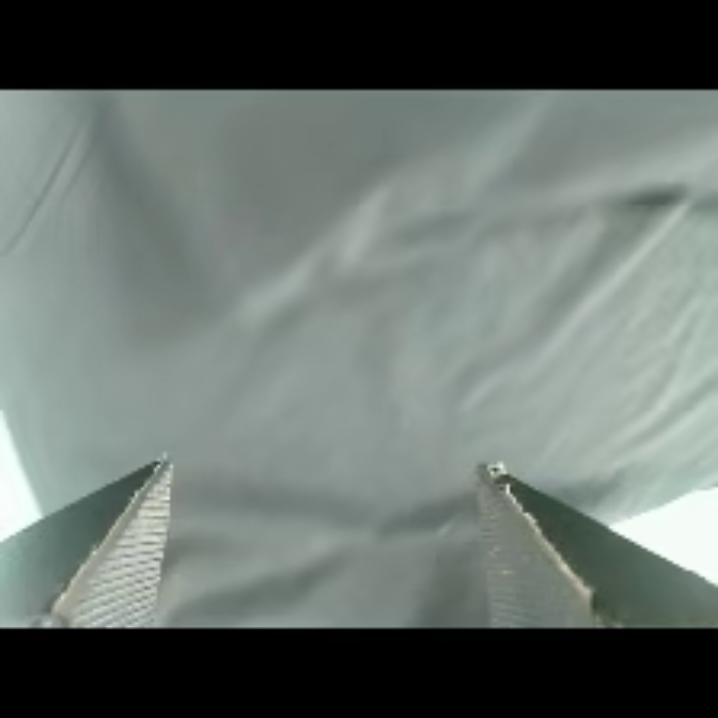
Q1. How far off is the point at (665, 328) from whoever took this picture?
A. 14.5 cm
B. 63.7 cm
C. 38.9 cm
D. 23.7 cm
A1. C. 38.9 cm

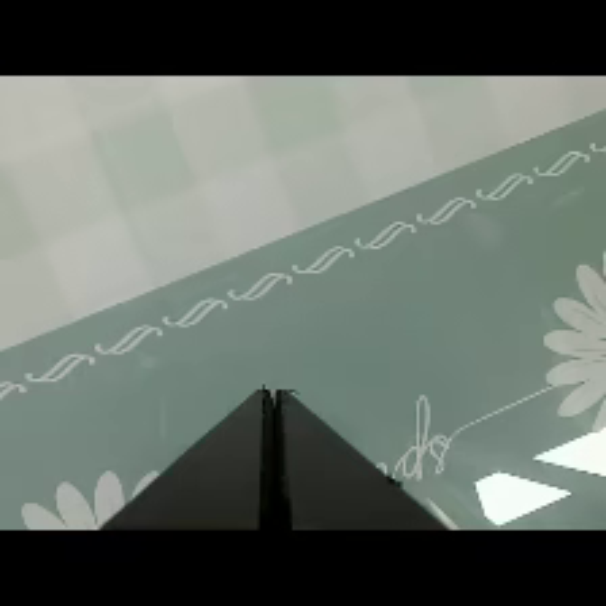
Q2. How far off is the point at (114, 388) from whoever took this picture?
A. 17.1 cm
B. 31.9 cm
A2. B. 31.9 cm

